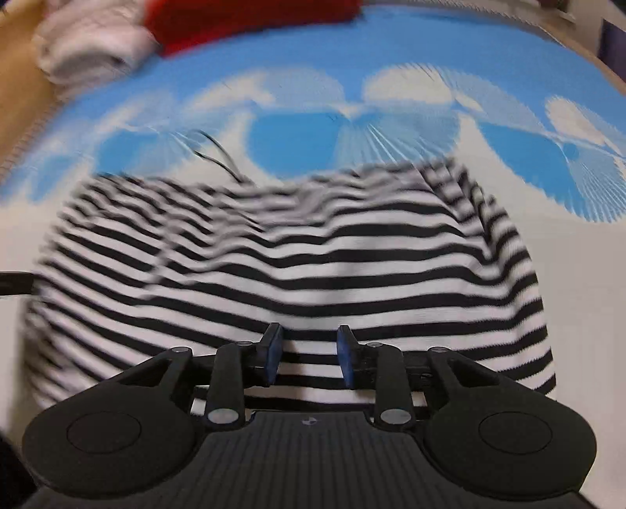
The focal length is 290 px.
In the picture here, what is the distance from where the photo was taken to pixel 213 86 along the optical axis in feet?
1.448

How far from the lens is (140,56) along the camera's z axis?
1.873 feet

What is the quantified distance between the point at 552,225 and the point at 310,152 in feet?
0.871

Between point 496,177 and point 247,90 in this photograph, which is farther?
point 247,90

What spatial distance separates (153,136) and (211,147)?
0.470ft

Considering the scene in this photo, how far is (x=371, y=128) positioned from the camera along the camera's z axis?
1.017 feet

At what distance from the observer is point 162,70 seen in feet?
1.858

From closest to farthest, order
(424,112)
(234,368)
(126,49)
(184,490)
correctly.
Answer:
1. (184,490)
2. (234,368)
3. (424,112)
4. (126,49)

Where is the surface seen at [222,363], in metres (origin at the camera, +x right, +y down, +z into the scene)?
(-0.027, 0.030, 0.083)

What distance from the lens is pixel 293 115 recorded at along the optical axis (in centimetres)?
34.6

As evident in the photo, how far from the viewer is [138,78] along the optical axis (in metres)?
0.581

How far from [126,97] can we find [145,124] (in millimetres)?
251

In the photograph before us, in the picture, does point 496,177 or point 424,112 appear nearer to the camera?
point 496,177

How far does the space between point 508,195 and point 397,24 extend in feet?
2.009

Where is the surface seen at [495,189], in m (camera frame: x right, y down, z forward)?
(0.182, -0.075, 0.245)

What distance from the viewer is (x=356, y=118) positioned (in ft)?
1.064

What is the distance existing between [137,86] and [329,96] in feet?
1.831

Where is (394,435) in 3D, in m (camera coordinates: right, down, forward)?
(0.017, 0.035, 0.051)

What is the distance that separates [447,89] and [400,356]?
0.425 meters

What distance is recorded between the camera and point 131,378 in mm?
69

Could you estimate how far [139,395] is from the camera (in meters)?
0.057

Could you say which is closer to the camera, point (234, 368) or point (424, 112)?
point (234, 368)

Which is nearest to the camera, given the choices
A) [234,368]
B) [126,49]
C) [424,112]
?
[234,368]
